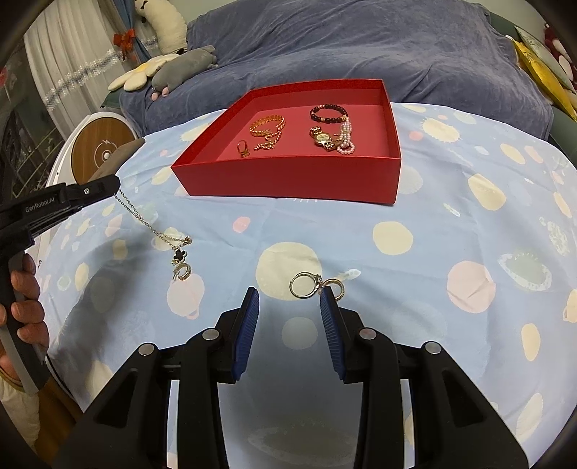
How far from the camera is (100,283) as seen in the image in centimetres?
20.5

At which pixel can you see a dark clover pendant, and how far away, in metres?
[179,255], 0.203 metres

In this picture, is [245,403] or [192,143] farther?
[192,143]

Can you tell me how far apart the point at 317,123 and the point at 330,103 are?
0.238 ft

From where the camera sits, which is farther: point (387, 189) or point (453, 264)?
point (387, 189)

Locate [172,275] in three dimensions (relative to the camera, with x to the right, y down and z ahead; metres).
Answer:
(-0.112, 0.040, 0.190)

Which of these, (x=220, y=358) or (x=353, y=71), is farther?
(x=353, y=71)

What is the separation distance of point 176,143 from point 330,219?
37.1cm

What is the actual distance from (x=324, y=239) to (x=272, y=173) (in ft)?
0.245

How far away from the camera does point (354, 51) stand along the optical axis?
24.97 inches

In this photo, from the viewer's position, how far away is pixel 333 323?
0.296 feet

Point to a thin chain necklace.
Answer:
[144,220]

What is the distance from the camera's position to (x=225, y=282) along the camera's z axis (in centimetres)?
17.5

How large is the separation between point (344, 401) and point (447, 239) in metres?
0.148

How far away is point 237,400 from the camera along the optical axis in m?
0.116

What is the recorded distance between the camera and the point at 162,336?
15.3 cm

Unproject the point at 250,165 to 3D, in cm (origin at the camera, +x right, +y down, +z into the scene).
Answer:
(-3.4, -6.3, 19.2)

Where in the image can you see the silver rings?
[315,284]

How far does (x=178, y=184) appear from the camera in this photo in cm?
28.5

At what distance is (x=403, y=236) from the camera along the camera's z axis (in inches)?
6.52
